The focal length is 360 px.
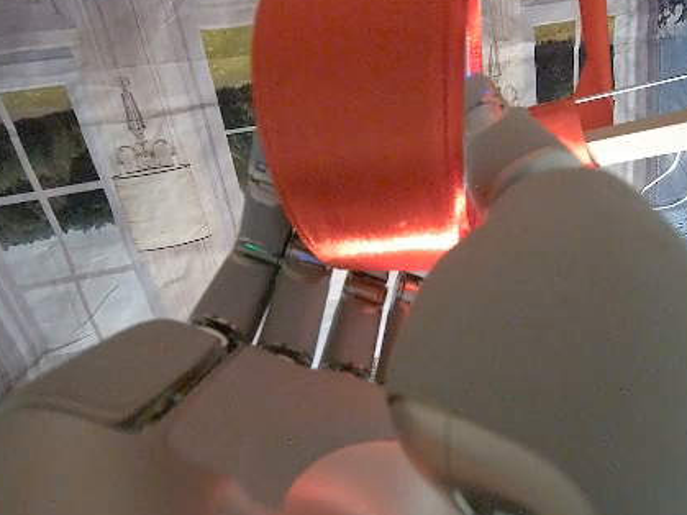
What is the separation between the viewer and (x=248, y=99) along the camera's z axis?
0.587m

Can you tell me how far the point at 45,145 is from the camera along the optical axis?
573mm

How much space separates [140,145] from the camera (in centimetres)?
58.5

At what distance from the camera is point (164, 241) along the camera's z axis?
0.625 metres

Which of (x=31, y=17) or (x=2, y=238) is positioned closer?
(x=31, y=17)

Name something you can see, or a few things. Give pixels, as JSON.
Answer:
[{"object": "wide red band", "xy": [363, 123]}]

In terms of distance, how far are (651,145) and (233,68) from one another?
1.747ft

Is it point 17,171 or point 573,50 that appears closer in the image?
point 17,171

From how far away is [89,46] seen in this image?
54.8 centimetres

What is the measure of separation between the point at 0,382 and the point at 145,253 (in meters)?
0.325

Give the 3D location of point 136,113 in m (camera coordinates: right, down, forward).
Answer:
(-0.296, -0.190, 0.575)

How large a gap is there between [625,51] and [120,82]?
0.855 metres

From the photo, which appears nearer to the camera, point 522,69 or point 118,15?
point 118,15

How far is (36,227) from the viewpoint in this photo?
23.64 inches

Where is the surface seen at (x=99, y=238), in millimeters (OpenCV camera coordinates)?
(-379, -25, 613)

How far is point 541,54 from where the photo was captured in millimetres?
632

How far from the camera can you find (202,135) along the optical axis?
59.2 centimetres

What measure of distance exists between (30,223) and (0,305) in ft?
0.456
